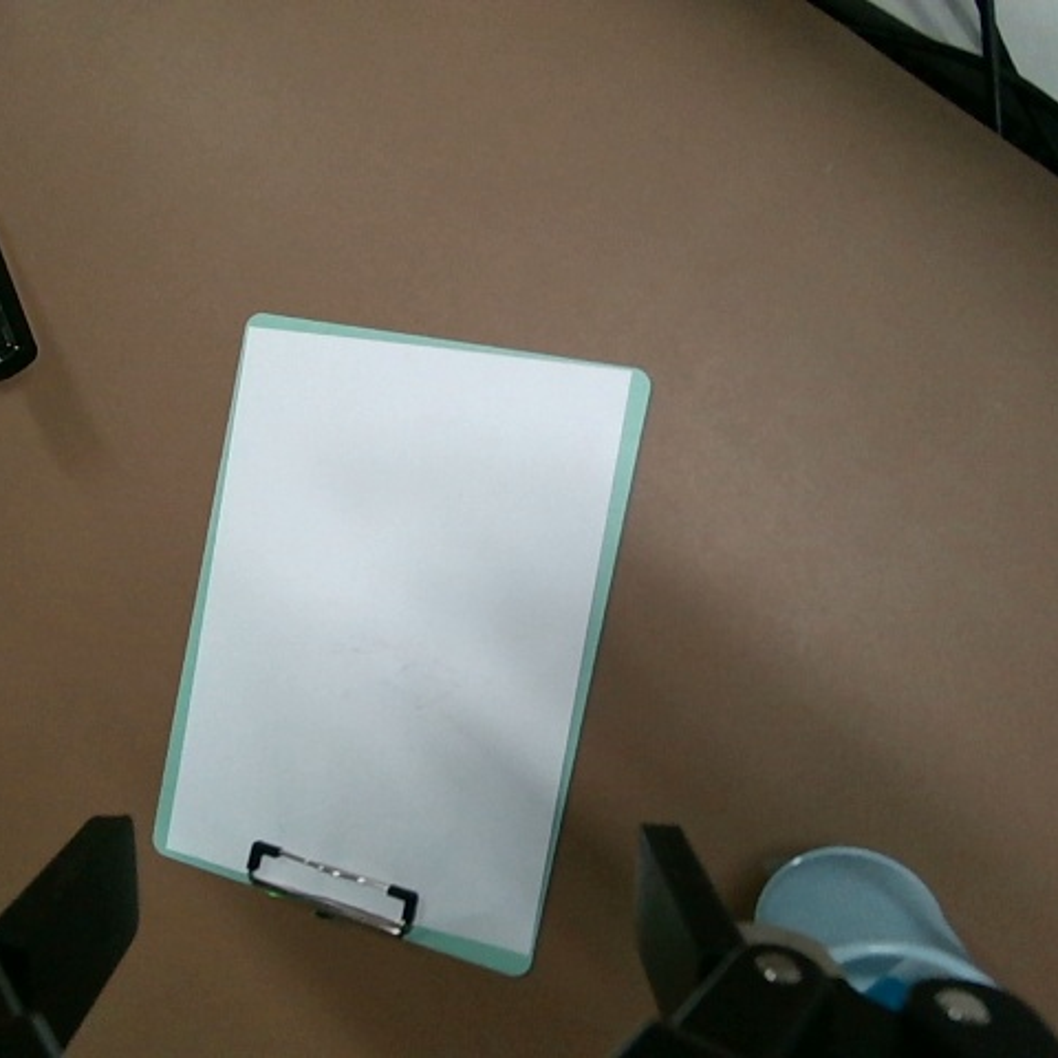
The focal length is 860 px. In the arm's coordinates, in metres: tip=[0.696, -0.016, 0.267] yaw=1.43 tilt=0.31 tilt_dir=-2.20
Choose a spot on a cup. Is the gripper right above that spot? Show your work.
Cup: pixel (851, 900)
Spot straight below the gripper: (570, 666)
Gap right in the picture ≈ 0.118 m
Gap up in the picture ≈ -0.084 m
Picture right, in the arm's axes = (cos(yaw), sin(yaw)) = (cos(1.43), sin(1.43)) = (0.140, 0.990)
Picture up, in the arm's axes = (-sin(yaw), cos(yaw)) = (-0.990, 0.140)
Move = gap right × picture right + gap up × picture up = 0.118 × (0.140, 0.990) + (-0.084) × (-0.990, 0.140) = (0.100, 0.105) m
Goal = tip + move = (0.696, -0.016) + (0.100, 0.105) = (0.796, 0.089) m
Distance to move = √(0.100² + 0.105²) = 0.145 m
Lined up (within 0.02 m)? 0.145 ≥ 0.02, so no
